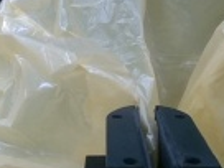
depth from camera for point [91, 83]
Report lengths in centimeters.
about 15.9 cm
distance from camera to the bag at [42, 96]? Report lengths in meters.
about 0.163 m
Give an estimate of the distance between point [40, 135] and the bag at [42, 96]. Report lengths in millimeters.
about 19 mm
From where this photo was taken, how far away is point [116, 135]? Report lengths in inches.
about 3.7 in
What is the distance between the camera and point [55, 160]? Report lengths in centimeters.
about 16.0 cm
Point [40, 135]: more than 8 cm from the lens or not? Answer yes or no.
yes
